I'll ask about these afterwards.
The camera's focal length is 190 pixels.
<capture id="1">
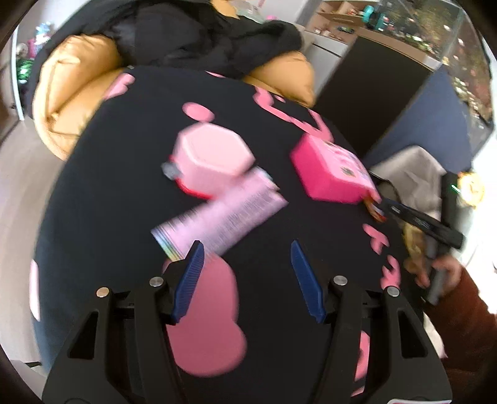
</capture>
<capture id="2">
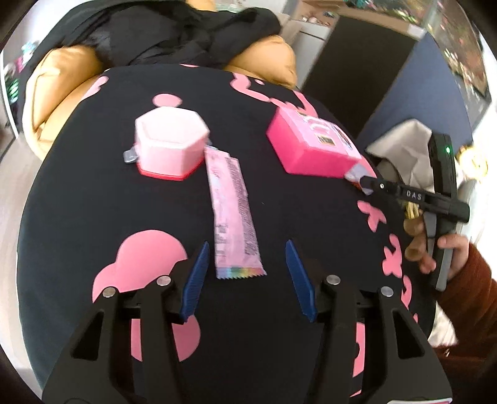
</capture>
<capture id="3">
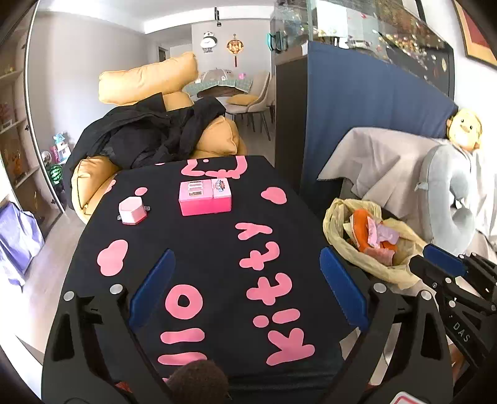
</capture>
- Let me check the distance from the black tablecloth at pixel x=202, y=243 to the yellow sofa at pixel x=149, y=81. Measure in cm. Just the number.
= 104.8
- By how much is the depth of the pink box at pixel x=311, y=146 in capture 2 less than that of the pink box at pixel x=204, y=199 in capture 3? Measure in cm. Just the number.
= 20.6
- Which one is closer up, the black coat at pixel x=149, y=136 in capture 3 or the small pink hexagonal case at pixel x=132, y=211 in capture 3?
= small pink hexagonal case
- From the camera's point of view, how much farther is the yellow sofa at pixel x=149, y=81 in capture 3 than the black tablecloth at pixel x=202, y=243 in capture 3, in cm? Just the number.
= 51.6
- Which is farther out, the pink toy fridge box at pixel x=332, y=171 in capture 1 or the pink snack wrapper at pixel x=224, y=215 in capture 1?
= pink toy fridge box
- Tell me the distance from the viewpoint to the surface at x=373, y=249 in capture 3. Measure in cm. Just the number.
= 28.0
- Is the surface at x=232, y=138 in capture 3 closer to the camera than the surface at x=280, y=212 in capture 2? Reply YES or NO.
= NO
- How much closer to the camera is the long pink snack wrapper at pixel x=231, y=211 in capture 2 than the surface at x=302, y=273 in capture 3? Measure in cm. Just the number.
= 14.1
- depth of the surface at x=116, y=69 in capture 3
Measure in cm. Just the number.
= 207.8
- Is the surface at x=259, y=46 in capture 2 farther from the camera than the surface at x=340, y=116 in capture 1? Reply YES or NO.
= NO
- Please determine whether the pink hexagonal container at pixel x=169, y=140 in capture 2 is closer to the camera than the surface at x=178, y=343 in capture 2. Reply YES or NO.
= NO
